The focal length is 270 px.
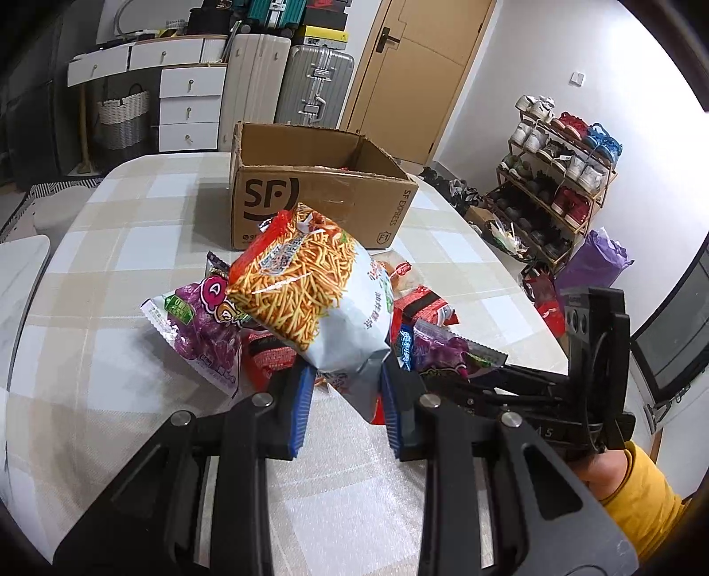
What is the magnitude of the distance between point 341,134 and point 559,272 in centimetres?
148.8

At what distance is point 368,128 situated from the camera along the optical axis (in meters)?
2.02

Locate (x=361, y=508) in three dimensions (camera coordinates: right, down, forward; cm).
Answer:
(1.0, 16.8, 14.8)

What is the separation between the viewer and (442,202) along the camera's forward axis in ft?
1.89

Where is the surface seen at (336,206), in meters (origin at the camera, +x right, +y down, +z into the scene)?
(-0.013, -0.083, 0.303)

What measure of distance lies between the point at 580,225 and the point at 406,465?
1.64 m

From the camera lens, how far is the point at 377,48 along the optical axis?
149.9cm

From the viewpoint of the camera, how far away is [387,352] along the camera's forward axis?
10.5 centimetres

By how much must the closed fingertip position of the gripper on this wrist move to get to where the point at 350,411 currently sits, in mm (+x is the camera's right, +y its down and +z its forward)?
(2, 73, 75)

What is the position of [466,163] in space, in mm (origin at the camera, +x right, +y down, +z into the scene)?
(1050, -1036, 2117)

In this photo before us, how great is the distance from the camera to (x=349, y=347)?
9.9cm

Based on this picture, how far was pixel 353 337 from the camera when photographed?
0.325 feet

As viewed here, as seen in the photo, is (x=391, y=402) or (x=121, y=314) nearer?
(x=391, y=402)

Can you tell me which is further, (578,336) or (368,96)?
(368,96)

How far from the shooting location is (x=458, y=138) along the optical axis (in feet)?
7.10

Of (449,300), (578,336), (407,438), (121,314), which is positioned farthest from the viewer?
(449,300)

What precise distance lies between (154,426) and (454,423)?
0.21 m

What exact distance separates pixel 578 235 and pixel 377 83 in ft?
5.95

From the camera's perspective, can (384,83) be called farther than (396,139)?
No

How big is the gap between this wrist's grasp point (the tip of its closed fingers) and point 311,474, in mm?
114

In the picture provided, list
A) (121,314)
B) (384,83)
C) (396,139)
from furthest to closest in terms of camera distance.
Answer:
(396,139) > (384,83) > (121,314)

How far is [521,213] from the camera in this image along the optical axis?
149.1 centimetres

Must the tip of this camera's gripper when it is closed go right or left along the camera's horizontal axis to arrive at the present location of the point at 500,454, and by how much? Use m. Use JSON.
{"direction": "right", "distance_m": 0.043}

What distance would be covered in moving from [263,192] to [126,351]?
205 mm

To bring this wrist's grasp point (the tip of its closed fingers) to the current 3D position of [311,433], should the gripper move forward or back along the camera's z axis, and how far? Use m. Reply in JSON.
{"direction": "forward", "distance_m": 0.053}

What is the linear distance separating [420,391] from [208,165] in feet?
1.68

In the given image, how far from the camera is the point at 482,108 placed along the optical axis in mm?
1837
